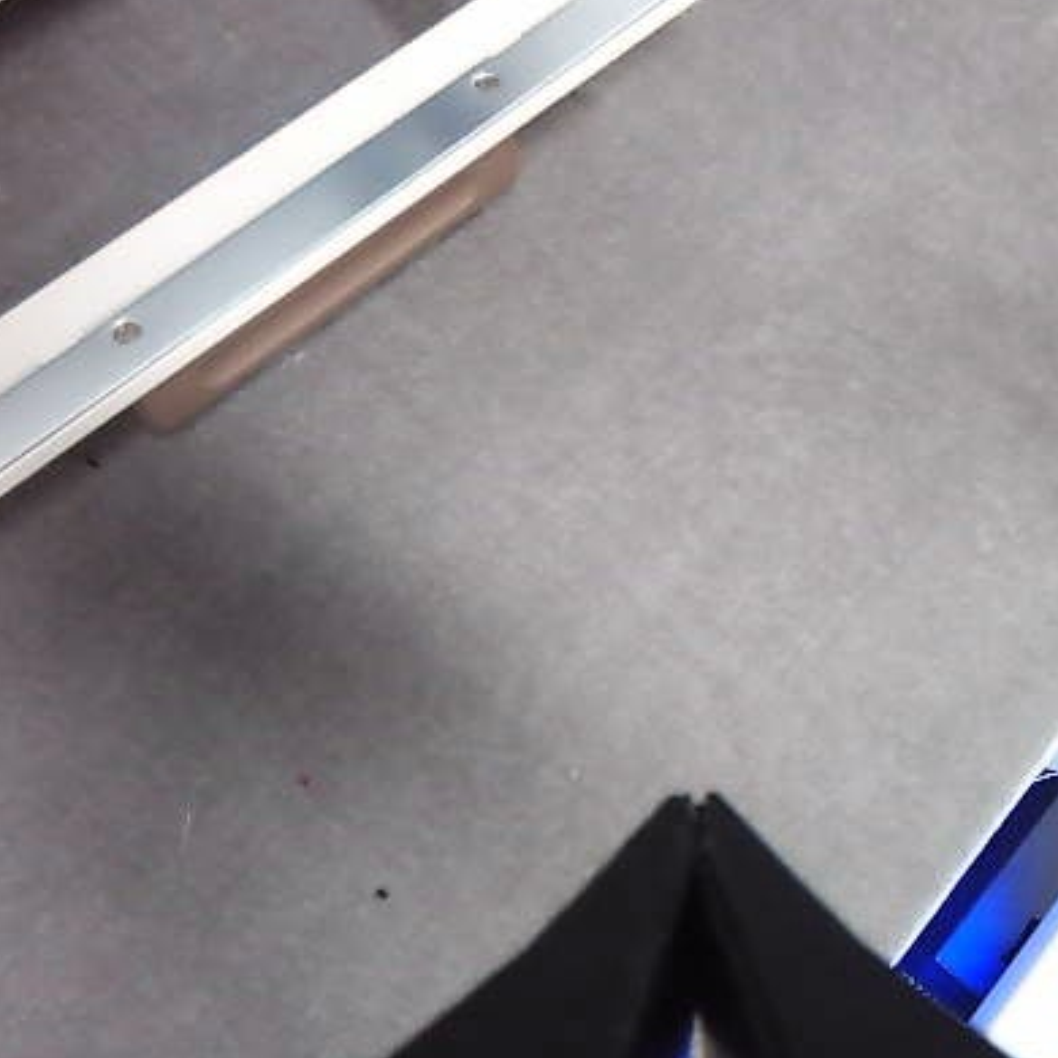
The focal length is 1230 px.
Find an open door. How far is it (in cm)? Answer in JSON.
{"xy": [348, 177], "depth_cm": 33.6}
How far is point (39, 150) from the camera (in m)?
0.384
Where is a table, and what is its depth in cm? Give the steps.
Pixel: (839, 424)
Edges: (438, 247), (923, 918)
Apparent size = √((923 − 438)² + (918 − 247)²) = 828 px
True size ≈ 24.6 cm
Distance = focal length × true size / apparent size = 1230 × 24.6 / 828 = 36.5 cm
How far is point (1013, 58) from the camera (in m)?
0.428
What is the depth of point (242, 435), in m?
0.358
